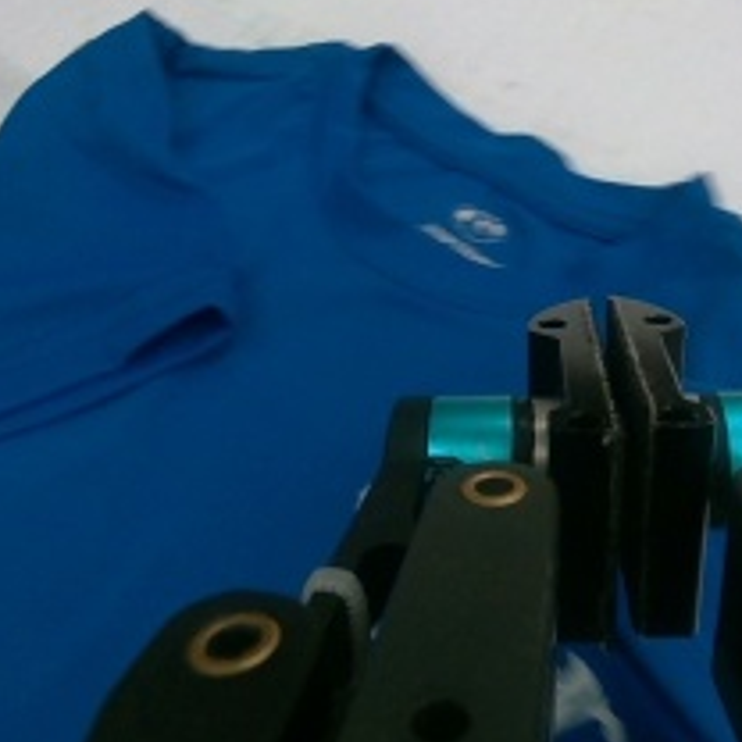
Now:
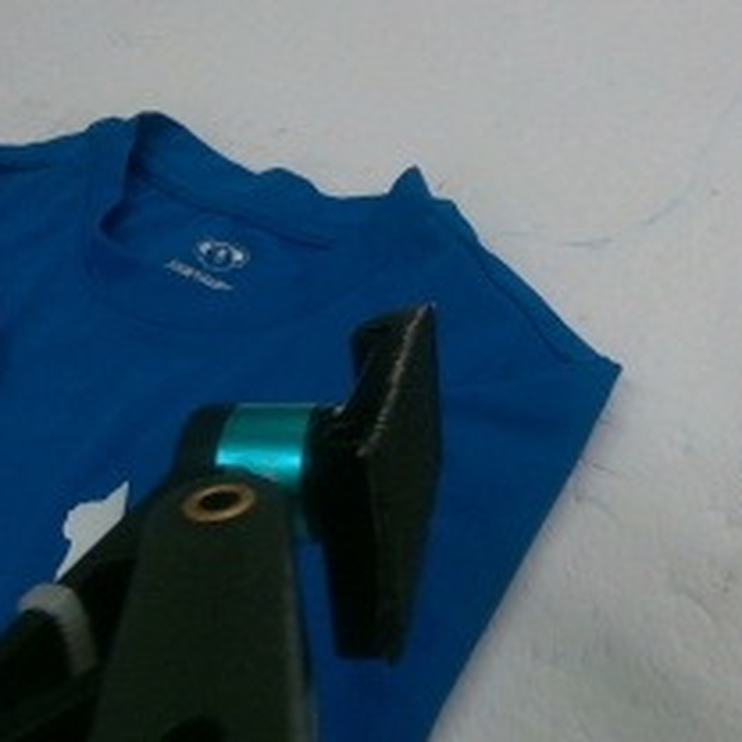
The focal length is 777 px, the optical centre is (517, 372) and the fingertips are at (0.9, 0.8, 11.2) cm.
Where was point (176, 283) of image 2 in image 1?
[438, 251]
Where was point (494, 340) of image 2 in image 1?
out of view
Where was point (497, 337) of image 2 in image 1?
out of view
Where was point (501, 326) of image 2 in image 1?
out of view
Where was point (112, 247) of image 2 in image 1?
[372, 202]
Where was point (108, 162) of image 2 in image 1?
[339, 94]
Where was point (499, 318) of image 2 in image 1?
out of view
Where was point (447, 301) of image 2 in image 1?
out of view
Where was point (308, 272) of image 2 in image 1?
[585, 264]
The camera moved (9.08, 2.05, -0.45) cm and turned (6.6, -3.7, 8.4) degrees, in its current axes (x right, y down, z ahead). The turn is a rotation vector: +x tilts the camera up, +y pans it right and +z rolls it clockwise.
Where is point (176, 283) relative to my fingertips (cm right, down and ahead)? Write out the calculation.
In image 1: (438, 251)
Lens distortion: small
Without the rotation = (438, 251) rotated by (-6.6, 3.7, -8.4) degrees = (479, 350)
Shift in x = 479 - 176 = 303 px
Pixels from centre = 479 - 517 = -38 px
Depth = (focal length · move right - pixels from centre · move ahead) / shift = (777 · 9.08 - (-38) · (-0.45)) / 303 = (7055.16 - 17.1) / 303 = 7038.06 / 303 = 23.2 cm
Right of the camera = (x - centre x) · depth / focal length = (176 - 517) · 23.2 / 777 = -10.2 cm
Down from the camera = (y - centre y) · depth / focal length = (283 - 372) · 23.2 / 777 = -2.7 cm
From the fingertips = (right, down, depth) - fingertips = (-10.2, -2.7, 23.2) - (0.9, 0.8, 11.2) = (-11.1, -3.5, 12.0) cm
Is that point where the fingertips would close? no
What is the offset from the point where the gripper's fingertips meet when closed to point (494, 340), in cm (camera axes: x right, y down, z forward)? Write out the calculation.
In image 1: out of view, so can't triangulate
Estimated depth ≈ 19.1 cm
Right of the camera = (x - centre x) · depth / focal length = (494 - 517) · 19.1 / 777 = -0.6 cm
Down from the camera = (y - centre y) · depth / focal length = (340 - 372) · 19.1 / 777 = -0.8 cm
From the fingertips = (right, down, depth) - fingertips = (-0.6, -0.8, 19.1) - (0.9, 0.8, 11.2) = (-1.5, -1.6, 7.9) cm
Is that point where the fingertips would close? no
